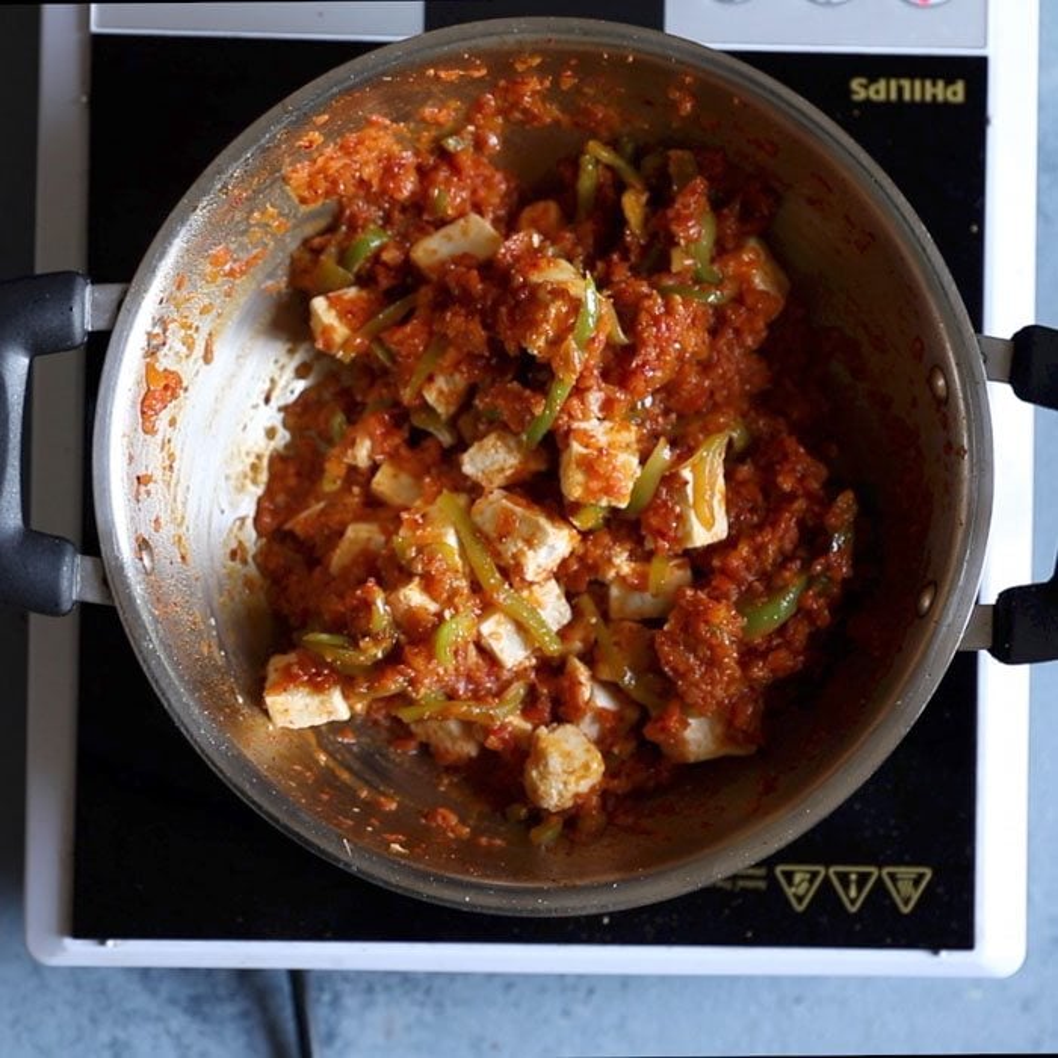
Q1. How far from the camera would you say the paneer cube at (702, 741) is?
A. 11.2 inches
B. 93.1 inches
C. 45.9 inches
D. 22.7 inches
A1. D

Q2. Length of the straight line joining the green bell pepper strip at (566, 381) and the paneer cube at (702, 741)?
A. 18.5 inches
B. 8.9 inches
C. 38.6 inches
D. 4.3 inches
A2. D

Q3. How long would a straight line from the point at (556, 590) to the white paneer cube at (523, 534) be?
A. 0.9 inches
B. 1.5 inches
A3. A

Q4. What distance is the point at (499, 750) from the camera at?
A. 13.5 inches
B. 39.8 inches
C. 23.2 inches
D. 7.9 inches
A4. C

